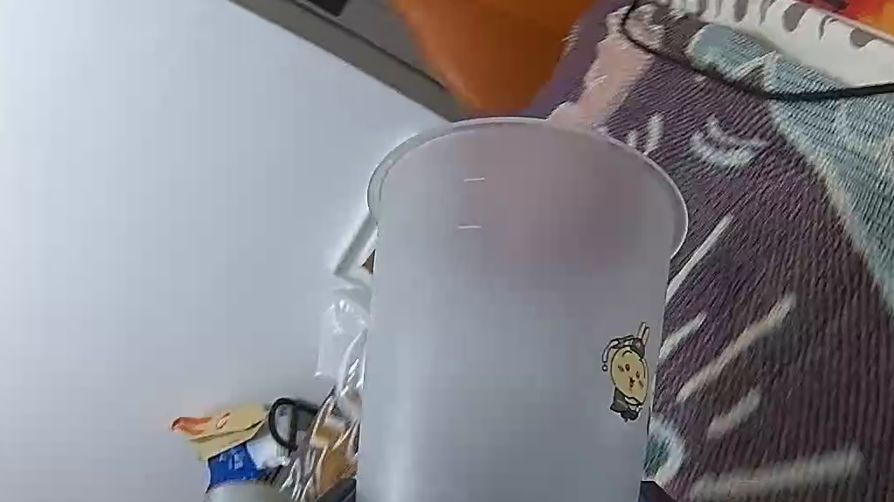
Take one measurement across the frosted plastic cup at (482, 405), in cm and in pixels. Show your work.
Real size: about 5.3 cm
Edge pixels: (363, 400), (649, 412)
Size in pixels = sqrt((649 - 363)^2 + (412 - 400)^2) = 286 px
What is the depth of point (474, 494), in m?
0.109
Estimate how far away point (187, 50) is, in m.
1.378
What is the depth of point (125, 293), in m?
1.696
